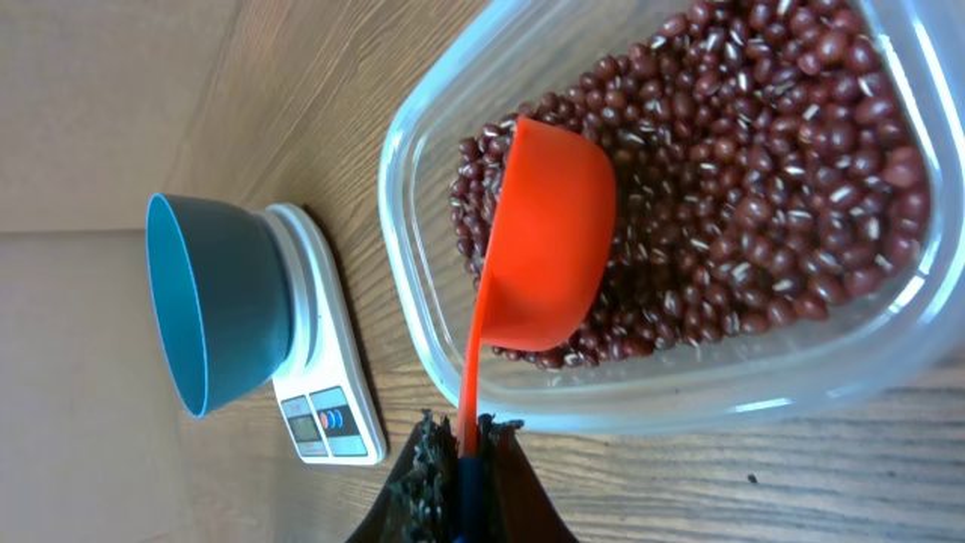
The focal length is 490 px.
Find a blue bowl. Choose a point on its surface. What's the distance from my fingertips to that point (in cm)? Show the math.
Where the fingertips would meet: at (477, 449), depth: about 9.5 cm
Blue bowl: at (216, 270), depth: about 30.7 cm
Forward = object depth - fingertip depth = 30.7 - 9.5 = 21.2 cm
Right of the fingertips: about -16.5 cm
Down from the fingertips: about -3.4 cm
Distance = sqrt(forward^2 + right^2 + down^2) = sqrt(21.2^2 + (-16.5)^2 + (-3.4)^2) = 27.1 cm
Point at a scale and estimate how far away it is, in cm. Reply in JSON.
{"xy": [323, 397], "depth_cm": 38.1}
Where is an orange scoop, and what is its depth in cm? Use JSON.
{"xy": [545, 269], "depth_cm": 11.1}
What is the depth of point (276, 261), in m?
0.349
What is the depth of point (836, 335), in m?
0.113
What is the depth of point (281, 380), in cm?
44.0
